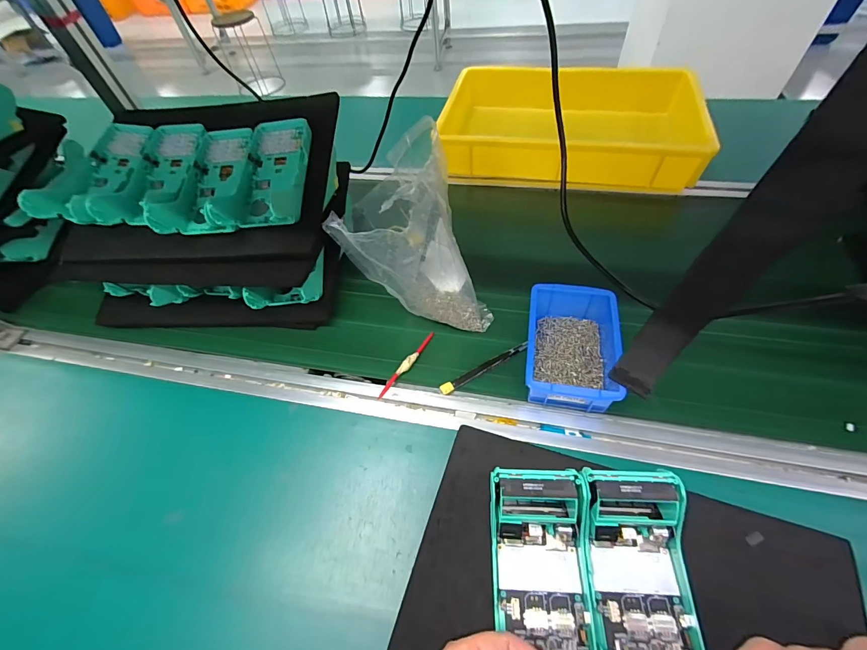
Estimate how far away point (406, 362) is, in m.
0.46
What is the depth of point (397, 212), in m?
0.39
